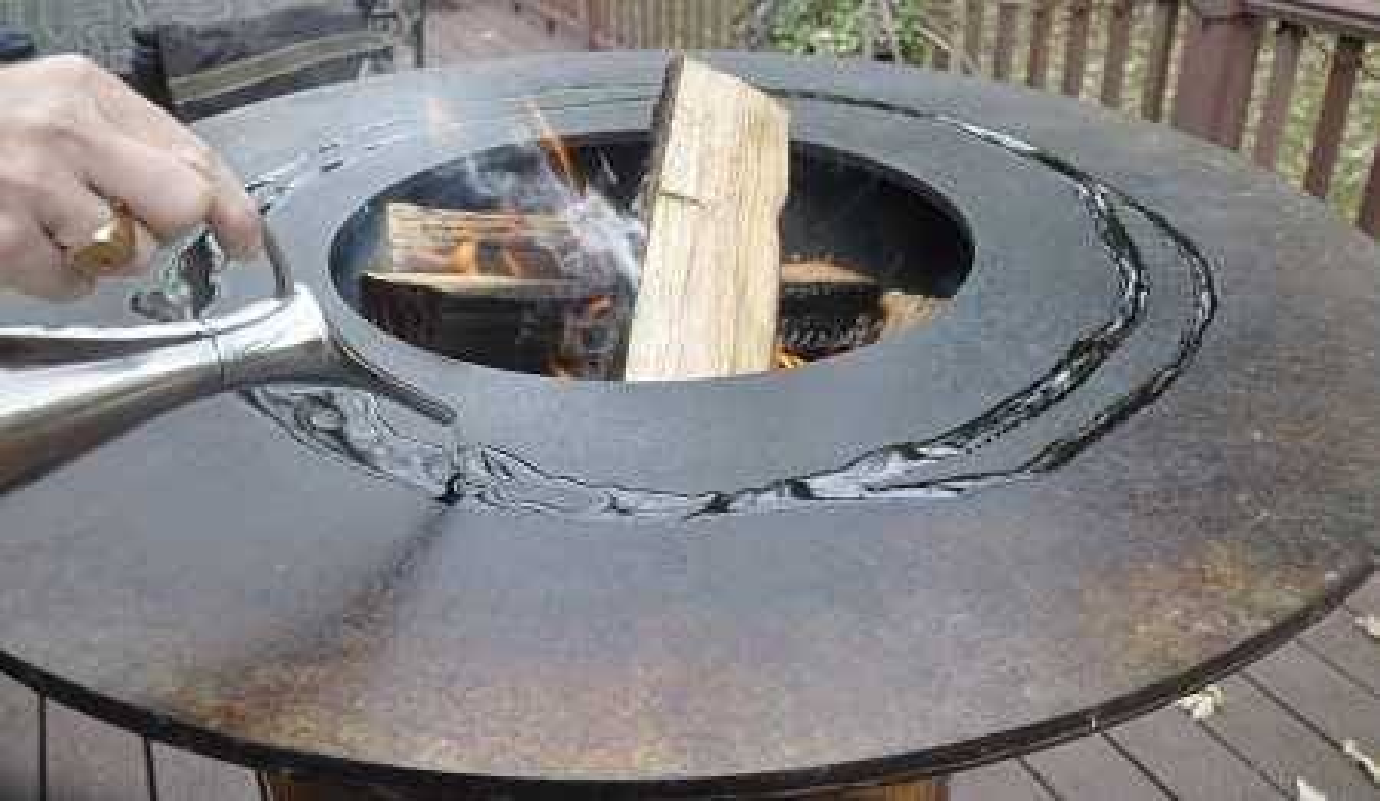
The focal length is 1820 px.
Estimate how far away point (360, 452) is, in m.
1.09
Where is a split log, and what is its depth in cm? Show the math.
Location: (709, 231)
Endpoints: (697, 375), (725, 75)
Size in pixels = sqrt((725 - 697)^2 + (375 - 75)^2) = 301 px
Physical size ≈ 22.5 cm
Distance from the camera = focal length * physical size / size in pixels = 1820 * 22.5 / 301 = 136.0 cm
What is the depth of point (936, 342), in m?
1.17
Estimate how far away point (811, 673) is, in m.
0.95
